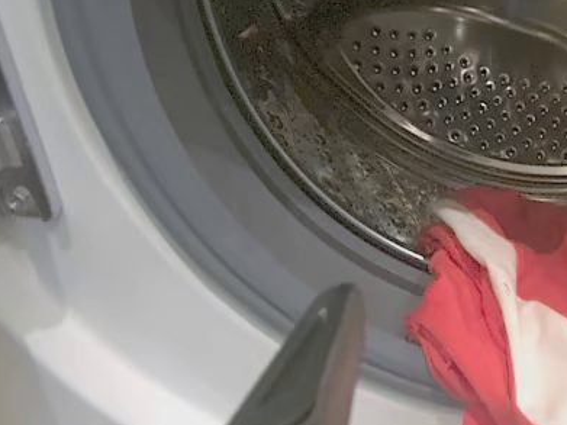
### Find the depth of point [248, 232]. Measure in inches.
around 11.9 inches

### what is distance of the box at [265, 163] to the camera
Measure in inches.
not in the image

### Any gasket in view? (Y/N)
Y

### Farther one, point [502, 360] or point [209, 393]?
point [209, 393]

